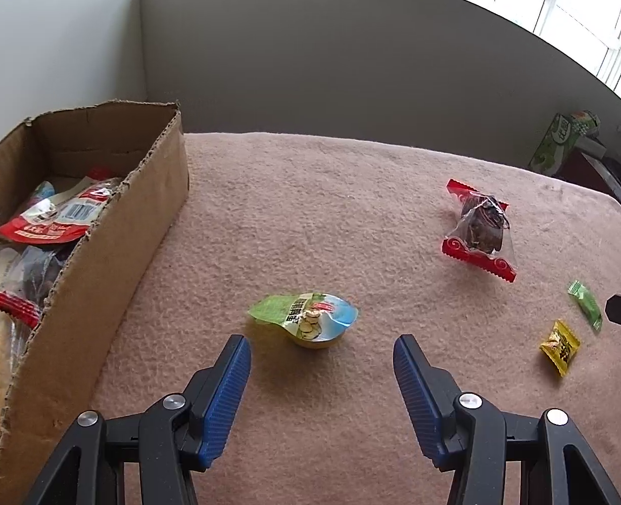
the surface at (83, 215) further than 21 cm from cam No.
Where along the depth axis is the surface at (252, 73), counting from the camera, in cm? ~58.6 cm.
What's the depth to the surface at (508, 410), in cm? ~12.6 cm.
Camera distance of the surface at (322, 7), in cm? ~48.3 cm.
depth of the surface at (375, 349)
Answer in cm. ~14.7 cm.
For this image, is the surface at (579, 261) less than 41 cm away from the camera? Yes.
